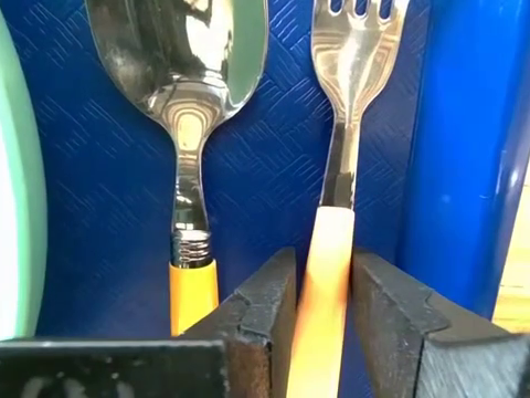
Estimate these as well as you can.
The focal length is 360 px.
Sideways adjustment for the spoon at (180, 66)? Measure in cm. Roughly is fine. Maybe 4 cm to the left.
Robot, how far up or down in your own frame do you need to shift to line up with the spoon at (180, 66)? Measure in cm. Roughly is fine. A correction of 6 cm up.
